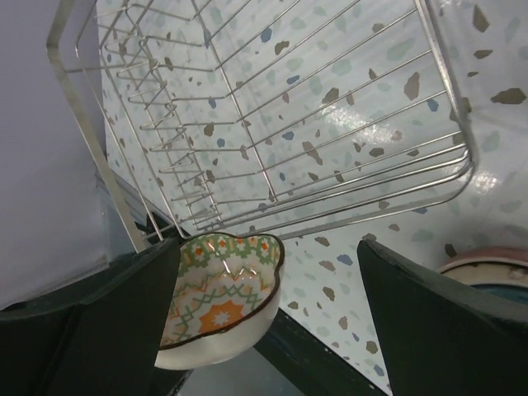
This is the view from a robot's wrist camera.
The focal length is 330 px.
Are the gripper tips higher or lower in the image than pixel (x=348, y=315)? In the image, the gripper tips appear higher than pixel (x=348, y=315).
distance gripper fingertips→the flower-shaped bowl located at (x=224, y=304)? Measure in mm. My estimate: 77mm.
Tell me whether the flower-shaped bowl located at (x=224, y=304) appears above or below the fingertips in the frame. The flower-shaped bowl located at (x=224, y=304) appears below the fingertips in the frame.
